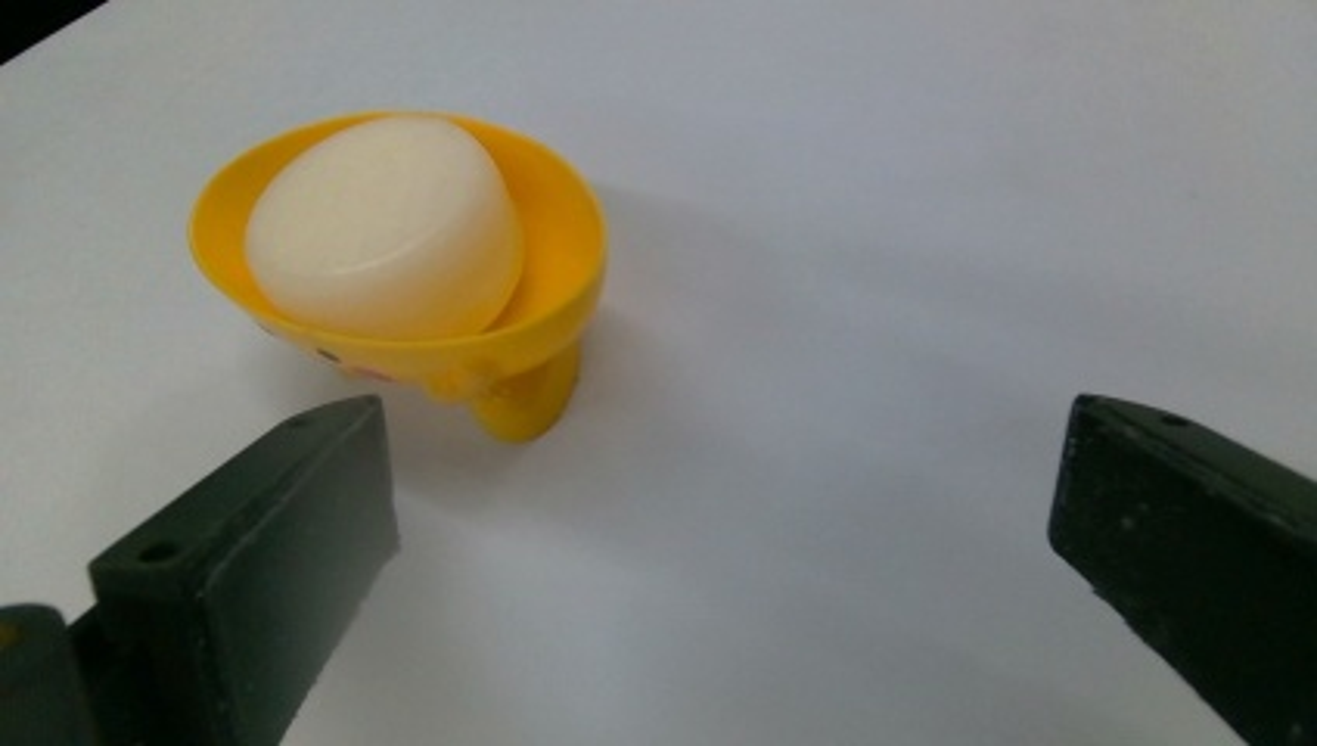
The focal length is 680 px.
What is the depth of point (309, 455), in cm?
7.6
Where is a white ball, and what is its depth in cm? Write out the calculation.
Position in the image: (380, 225)
Opposite edges: (250, 226), (517, 226)
Size in the image = 517 - 250 = 267 px
Actual size: about 6.6 cm
Depth = focal length * actual size / size in the image = 680 * 6.6 / 267 = 16.8 cm
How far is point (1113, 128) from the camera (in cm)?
21.8
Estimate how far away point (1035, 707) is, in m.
0.137
